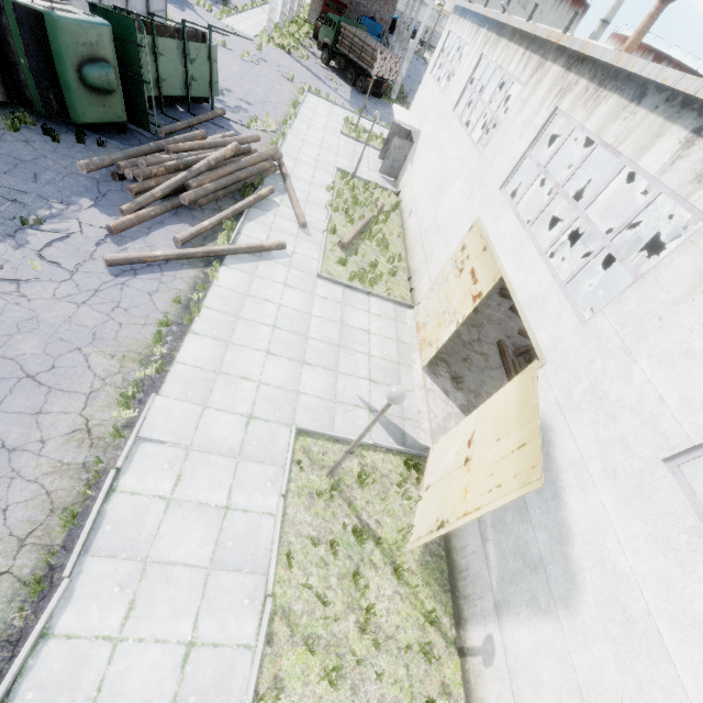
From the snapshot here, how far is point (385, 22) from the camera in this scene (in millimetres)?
47156

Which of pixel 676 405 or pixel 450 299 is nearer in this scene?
pixel 676 405

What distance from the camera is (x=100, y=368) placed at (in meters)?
7.51

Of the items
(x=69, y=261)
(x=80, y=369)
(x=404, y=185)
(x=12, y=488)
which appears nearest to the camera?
(x=12, y=488)

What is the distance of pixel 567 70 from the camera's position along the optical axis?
832 centimetres

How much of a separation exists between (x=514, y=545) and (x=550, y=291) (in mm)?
4734

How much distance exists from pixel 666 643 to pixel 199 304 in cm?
1016

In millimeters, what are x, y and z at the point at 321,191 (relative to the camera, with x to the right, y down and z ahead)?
(-1439, -7616, 16750)

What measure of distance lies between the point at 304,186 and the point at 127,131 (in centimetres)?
717

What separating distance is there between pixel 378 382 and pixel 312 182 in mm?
11615

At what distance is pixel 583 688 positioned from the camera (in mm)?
4504

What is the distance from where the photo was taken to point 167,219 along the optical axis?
37.3ft

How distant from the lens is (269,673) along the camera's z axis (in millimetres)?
5473

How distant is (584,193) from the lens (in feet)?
87.2

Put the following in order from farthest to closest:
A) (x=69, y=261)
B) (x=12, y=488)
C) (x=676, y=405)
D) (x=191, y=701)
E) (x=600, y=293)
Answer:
1. (x=600, y=293)
2. (x=69, y=261)
3. (x=12, y=488)
4. (x=191, y=701)
5. (x=676, y=405)

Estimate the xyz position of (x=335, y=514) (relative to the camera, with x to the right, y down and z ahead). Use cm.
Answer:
(-34, 343, 739)

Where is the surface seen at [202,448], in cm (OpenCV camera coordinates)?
(-307, 200, 724)

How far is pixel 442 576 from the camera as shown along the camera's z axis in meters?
7.41

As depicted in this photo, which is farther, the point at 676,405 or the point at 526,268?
the point at 526,268

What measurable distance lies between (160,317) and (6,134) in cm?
881

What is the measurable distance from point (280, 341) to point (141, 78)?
11.1 meters

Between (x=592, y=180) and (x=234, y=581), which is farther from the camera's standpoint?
(x=592, y=180)

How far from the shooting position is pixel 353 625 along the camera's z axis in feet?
20.6
